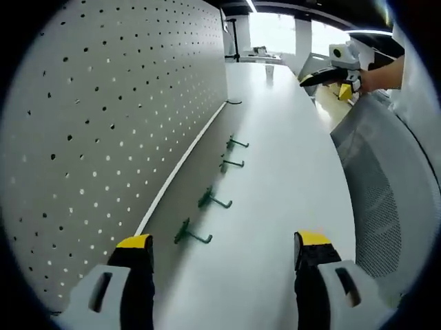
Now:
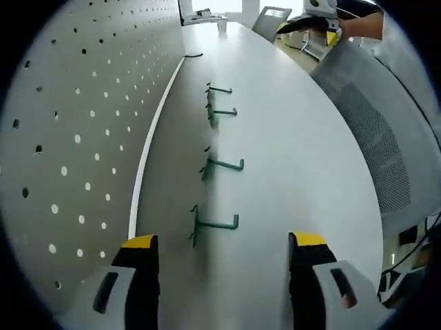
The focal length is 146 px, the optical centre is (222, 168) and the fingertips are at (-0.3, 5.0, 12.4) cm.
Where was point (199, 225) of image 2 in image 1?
[185, 232]
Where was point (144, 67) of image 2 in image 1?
[181, 104]
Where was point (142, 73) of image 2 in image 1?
[178, 110]
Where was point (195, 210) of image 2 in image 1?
[186, 223]
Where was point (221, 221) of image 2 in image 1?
[199, 235]
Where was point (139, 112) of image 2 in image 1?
[165, 156]
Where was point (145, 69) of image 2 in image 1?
[181, 107]
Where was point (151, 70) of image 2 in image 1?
[188, 110]
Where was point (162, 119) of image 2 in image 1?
[184, 166]
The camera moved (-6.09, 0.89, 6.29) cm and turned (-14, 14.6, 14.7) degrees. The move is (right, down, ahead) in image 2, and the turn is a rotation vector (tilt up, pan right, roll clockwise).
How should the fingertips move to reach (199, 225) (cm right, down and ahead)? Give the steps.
Same point in image 1: (185, 232)
Lens distortion: small
With the camera's turn undone = (185, 232) rotated by (14, -14.6, -14.7) degrees = (161, 208)
Parallax in x = 161 - 199 = -38 px
Pixels from centre = 161 - 222 = -61 px
Depth = (focal length * move right - pixels from centre * move ahead) / parallax = (146 * (-6.09) - (-61) * 6.29) / (-38) = (-889.14 - (-383.69)) / (-38) = -505.45 / (-38) = 13.3 cm
Right of the camera ~ -2.2 cm
Down from the camera ~ 5.6 cm
Offset = (right, down, depth) - fingertips = (-2.2, 5.6, 13.3) - (-0.3, 5.0, 12.4) = (-1.9, 0.6, 0.9) cm
Between the fingers? maybe
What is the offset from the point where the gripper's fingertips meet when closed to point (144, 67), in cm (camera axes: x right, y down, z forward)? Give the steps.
Same point in image 1: (181, 104)
Lens distortion: too large to triangulate
Depth ~ 14.4 cm
Right of the camera ~ -10.8 cm
Down from the camera ~ -14.0 cm
Offset = (right, down, depth) - fingertips = (-10.8, -14.0, 14.4) - (-0.3, 5.0, 12.4) = (-10.5, -19.0, 2.0) cm
Between the fingers? no
